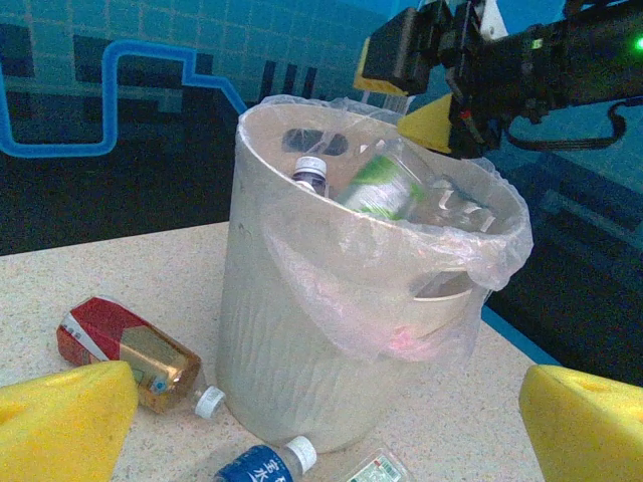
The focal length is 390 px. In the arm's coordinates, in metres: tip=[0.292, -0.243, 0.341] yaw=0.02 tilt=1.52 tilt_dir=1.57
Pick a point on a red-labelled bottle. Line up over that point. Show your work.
Red-labelled bottle: at (126, 350)
Where the gripper would land: below the picture
Error right in the picture ≈ -0.132 m
Error up in the picture ≈ 0.213 m
Picture right, in the arm's axes = (cos(yaw), sin(yaw)) = (cos(0.02), sin(0.02)) = (1.000, 0.020)
Picture up, in the arm's axes = (-sin(yaw), cos(yaw)) = (-0.020, 1.000)
Move = error right × picture right + error up × picture up = -0.132 × (1.000, 0.020) + 0.213 × (-0.020, 1.000) = (-0.136, 0.210) m
Goal = tip + move = (0.292, -0.243) + (-0.136, 0.210) = (0.156, -0.033) m
Distance to move = √((-0.136)² + 0.210²) = 0.250 m
Lined up to begin with (within 0.02 m)? 0.250 ≥ 0.02, so no
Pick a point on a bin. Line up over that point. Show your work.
Bin: at (290, 331)
Where the gripper would land: below the picture
Error right in the picture ≈ 0.012 m
Error up in the picture ≈ 0.169 m
Picture right, in the arm's axes = (cos(yaw), sin(yaw)) = (cos(0.02), sin(0.02)) = (1.000, 0.020)
Picture up, in the arm's axes = (-sin(yaw), cos(yaw)) = (-0.020, 1.000)
Move = error right × picture right + error up × picture up = 0.012 × (1.000, 0.020) + 0.169 × (-0.020, 1.000) = (0.009, 0.169) m
Goal = tip + move = (0.292, -0.243) + (0.009, 0.169) = (0.301, -0.074) m
Distance to move = √(0.009² + 0.169²) = 0.169 m
Lined up to begin with (within 0.02 m)? 0.169 ≥ 0.02, so no
